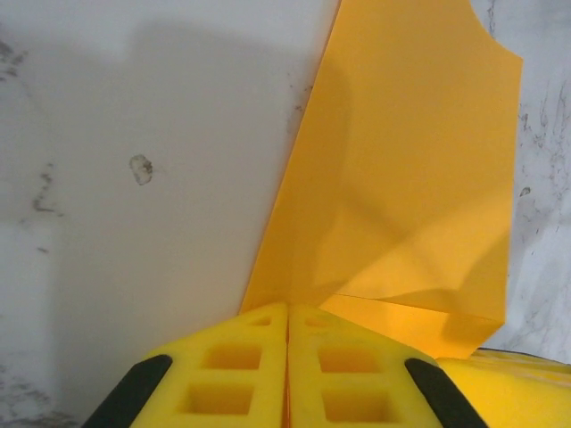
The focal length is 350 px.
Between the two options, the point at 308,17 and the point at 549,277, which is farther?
the point at 549,277

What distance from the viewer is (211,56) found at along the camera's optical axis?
0.065 meters

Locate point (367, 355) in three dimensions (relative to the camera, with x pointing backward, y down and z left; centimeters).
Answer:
(-6.8, 2.8, -1.6)

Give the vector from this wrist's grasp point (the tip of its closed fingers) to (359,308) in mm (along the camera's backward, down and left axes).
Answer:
(-18, 1, -23)

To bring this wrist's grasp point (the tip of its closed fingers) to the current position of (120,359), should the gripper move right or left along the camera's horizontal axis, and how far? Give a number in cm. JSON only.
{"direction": "left", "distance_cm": 3.3}

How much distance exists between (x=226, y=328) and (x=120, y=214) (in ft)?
0.106

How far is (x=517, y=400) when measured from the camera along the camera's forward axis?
85 millimetres

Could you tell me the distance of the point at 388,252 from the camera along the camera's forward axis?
0.116 meters

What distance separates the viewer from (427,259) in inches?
5.27

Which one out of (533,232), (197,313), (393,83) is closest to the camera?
(197,313)

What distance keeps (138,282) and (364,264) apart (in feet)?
0.223

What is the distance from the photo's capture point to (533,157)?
186mm

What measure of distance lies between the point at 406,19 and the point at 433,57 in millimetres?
18

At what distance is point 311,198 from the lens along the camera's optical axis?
0.090 m

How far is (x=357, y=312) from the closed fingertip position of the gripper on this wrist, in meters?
0.028

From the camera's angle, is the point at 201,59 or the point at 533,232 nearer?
the point at 201,59

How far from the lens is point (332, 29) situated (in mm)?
82

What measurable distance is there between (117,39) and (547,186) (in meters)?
0.246

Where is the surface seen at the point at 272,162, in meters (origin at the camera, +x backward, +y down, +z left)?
(-0.080, -0.011, 0.003)

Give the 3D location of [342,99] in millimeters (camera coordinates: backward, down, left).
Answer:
(-89, -29, -15)

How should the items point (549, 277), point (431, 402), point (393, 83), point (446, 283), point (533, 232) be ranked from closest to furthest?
1. point (431, 402)
2. point (393, 83)
3. point (446, 283)
4. point (533, 232)
5. point (549, 277)

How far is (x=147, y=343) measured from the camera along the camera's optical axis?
70mm

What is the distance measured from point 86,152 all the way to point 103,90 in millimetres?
10

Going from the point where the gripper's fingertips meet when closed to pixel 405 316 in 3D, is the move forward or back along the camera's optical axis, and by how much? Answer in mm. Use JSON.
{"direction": "forward", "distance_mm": 37}

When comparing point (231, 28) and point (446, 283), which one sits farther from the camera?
point (446, 283)

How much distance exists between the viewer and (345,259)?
4.06 inches

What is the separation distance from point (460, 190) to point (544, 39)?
0.295 feet
